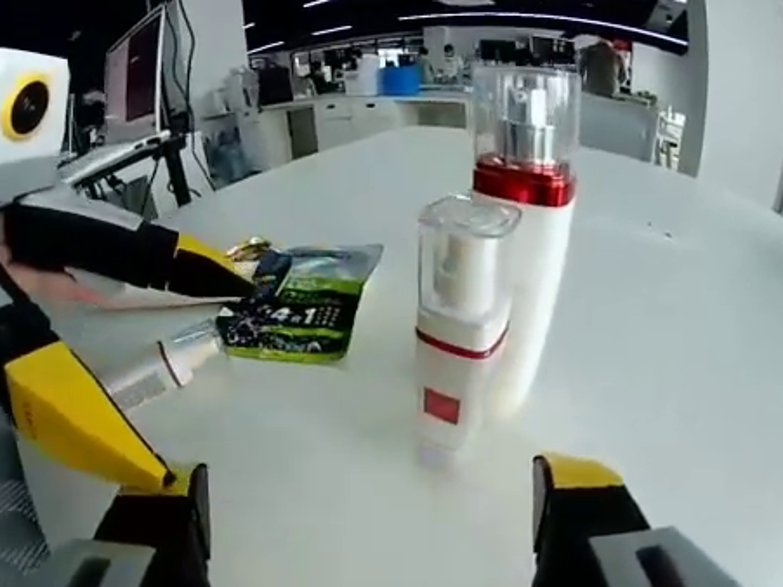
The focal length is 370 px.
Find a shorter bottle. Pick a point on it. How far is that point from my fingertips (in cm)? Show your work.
Where the fingertips would meet: pixel (400, 449), depth ≈ 12.8 cm
Shorter bottle: pixel (464, 231), depth ≈ 9.8 cm
Forward = object depth - fingertip depth = 9.8 - 12.8 = -3.0 cm
Right of the fingertips ≈ 1.5 cm
Down from the fingertips ≈ -7.4 cm
Total distance = √(forward² + right² + down²) = √((-3.0)² + 1.5² + (-7.4)²) = 8.1 cm
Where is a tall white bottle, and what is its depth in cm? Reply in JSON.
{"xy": [525, 106], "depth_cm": 10.5}
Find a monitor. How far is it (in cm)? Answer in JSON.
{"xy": [132, 72], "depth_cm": 48.6}
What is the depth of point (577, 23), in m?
3.378
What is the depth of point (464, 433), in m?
0.134
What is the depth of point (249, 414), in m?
0.195
